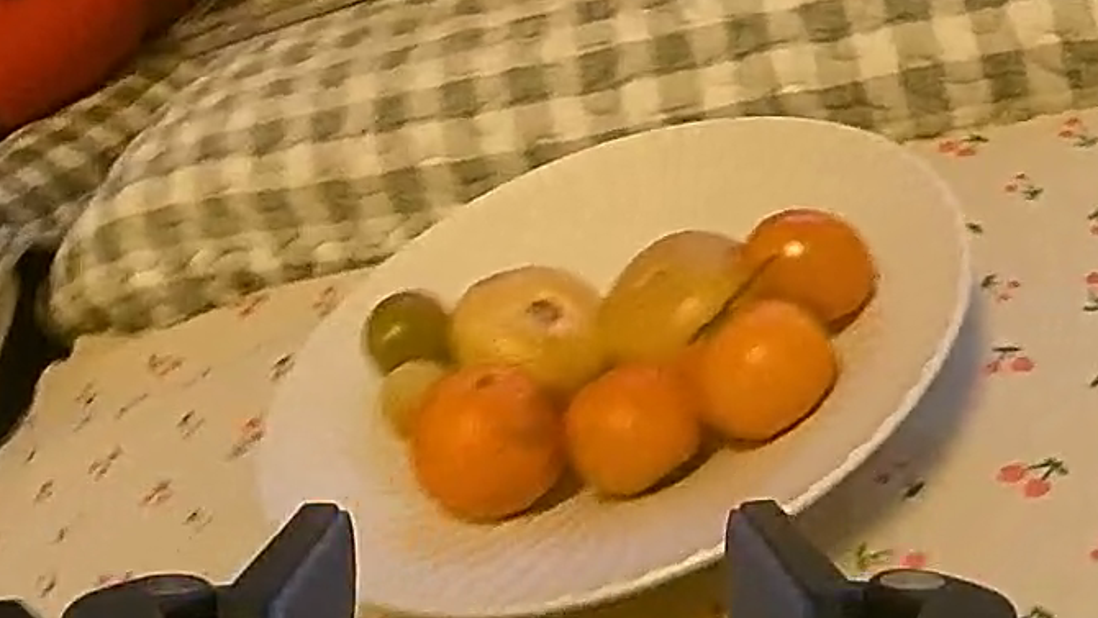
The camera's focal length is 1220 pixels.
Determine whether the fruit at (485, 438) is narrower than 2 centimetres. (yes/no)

No.

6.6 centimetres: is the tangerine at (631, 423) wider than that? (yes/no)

No.

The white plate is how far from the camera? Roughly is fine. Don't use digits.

Forty-two centimetres.

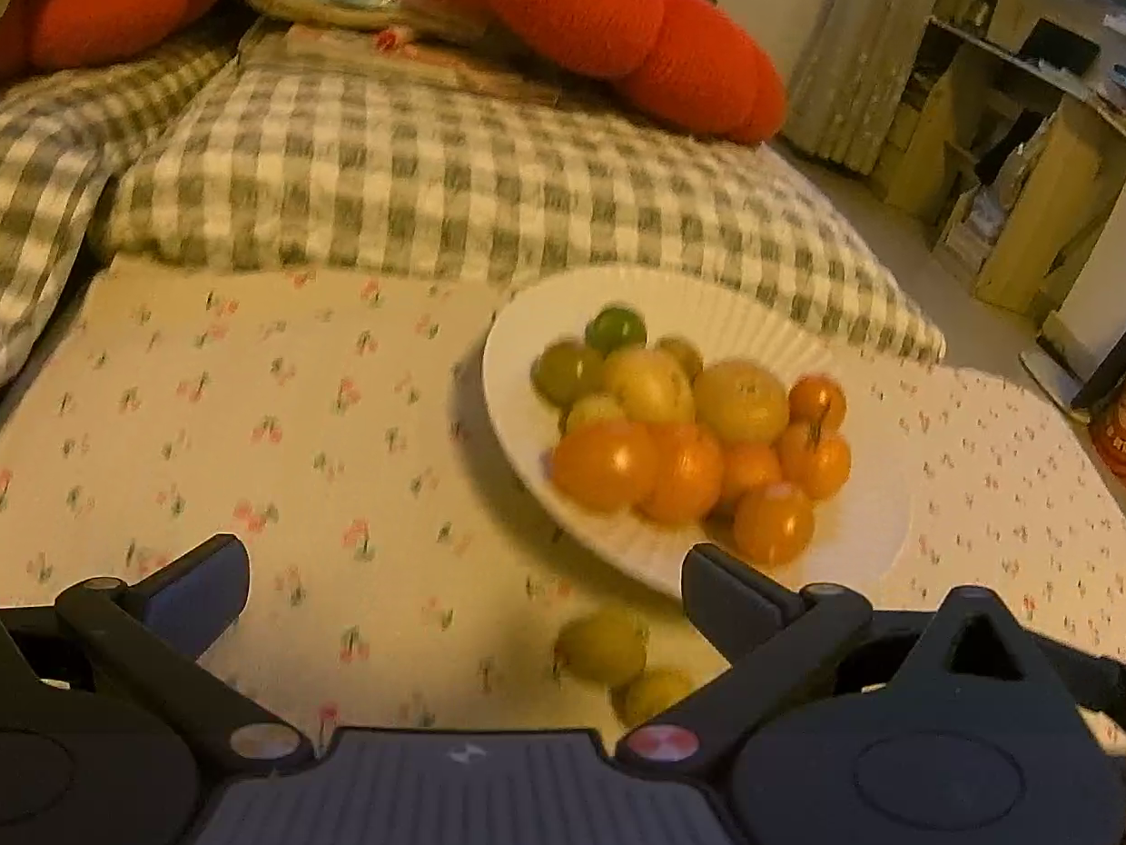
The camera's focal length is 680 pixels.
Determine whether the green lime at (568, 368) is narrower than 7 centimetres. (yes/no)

Yes.

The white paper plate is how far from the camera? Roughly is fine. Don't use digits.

Twenty-five centimetres.

